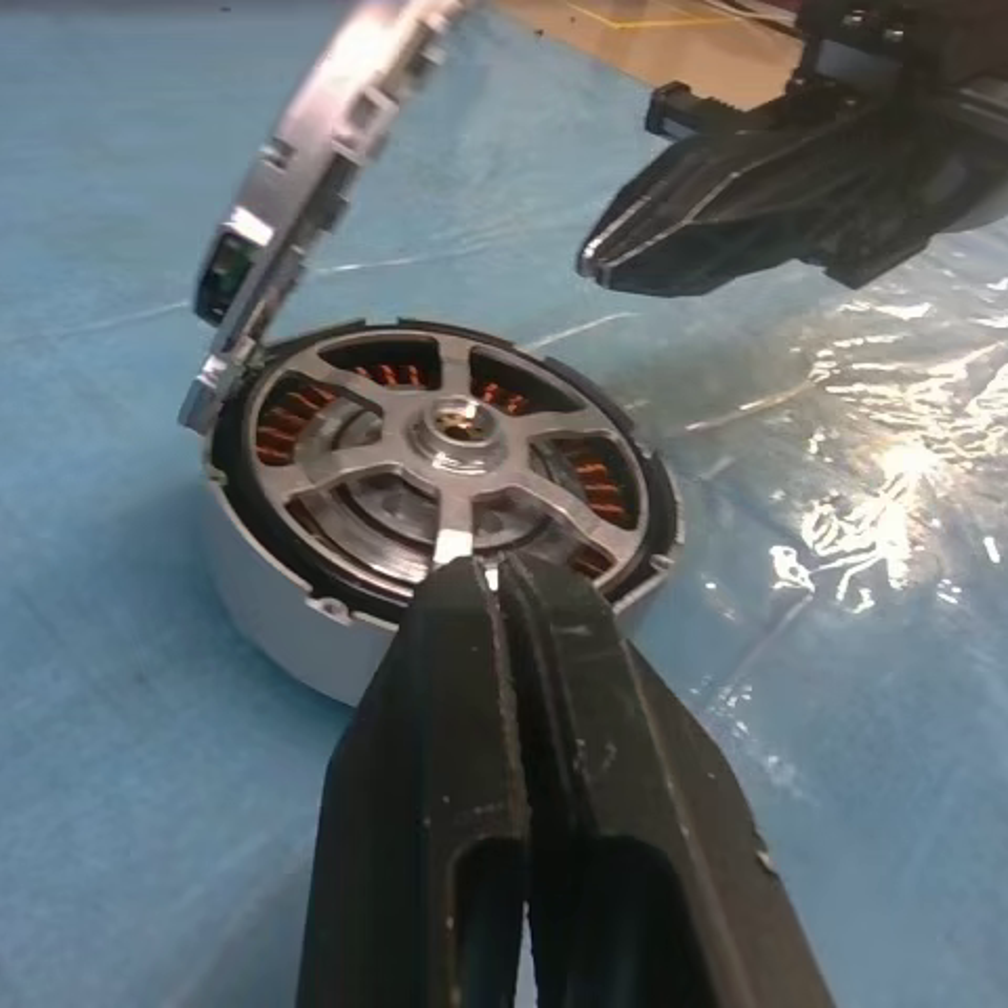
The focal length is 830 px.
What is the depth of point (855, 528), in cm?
23.4
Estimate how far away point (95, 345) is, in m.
0.223
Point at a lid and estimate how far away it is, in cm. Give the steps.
Position in the image: (330, 131)
Edges: (253, 164), (338, 218)
Size in the image = sqrt((338 - 253)^2 + (218 - 164)^2) = 101 px
Actual size ≈ 1.4 cm
Distance = focal length * actual size / size in the image = 830 * 1.4 / 101 = 11.5 cm
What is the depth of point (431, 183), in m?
0.356
